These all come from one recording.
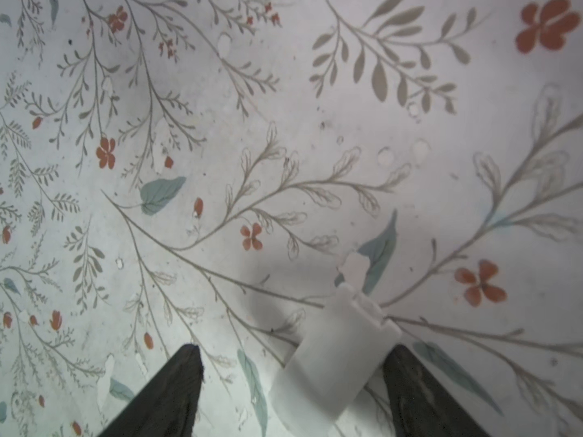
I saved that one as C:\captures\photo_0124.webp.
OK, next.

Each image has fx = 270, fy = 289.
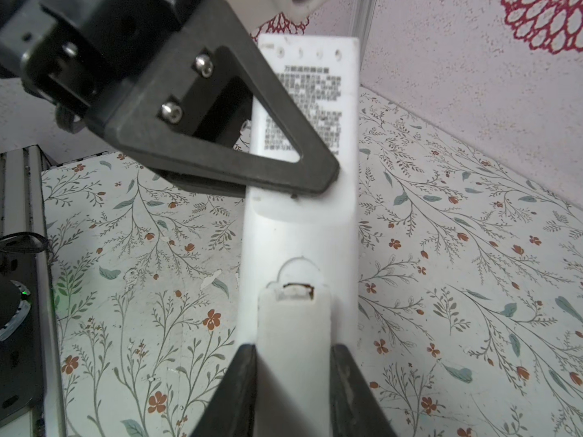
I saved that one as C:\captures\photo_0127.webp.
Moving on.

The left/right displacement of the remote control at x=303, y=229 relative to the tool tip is 0.5 cm right.
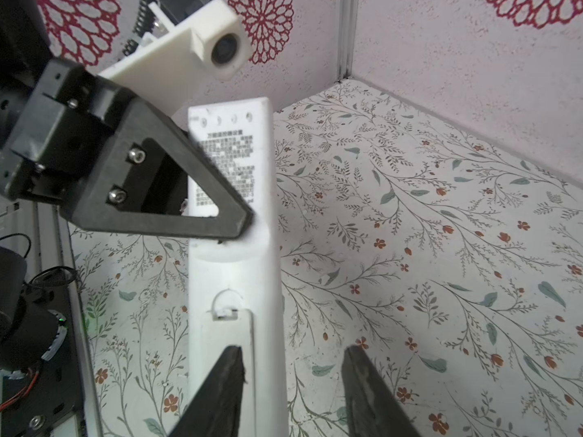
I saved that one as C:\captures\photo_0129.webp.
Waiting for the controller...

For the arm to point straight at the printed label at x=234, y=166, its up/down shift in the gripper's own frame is 3.9 cm up.
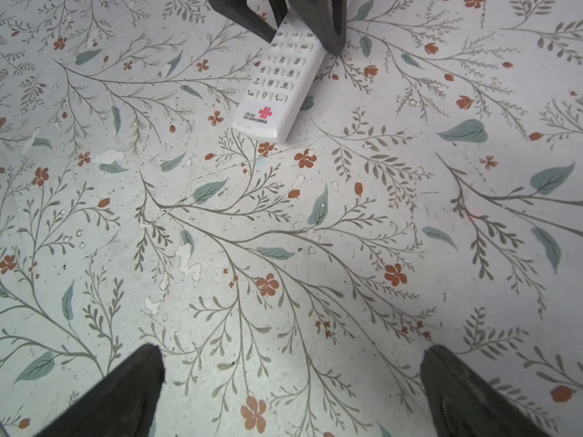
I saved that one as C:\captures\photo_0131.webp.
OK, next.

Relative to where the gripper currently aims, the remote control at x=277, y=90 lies 1.0 cm left and 6.6 cm up.
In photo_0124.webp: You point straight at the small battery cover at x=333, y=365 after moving 1.5 cm right and 0.6 cm down.
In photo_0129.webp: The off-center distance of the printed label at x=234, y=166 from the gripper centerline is 3.0 cm left.
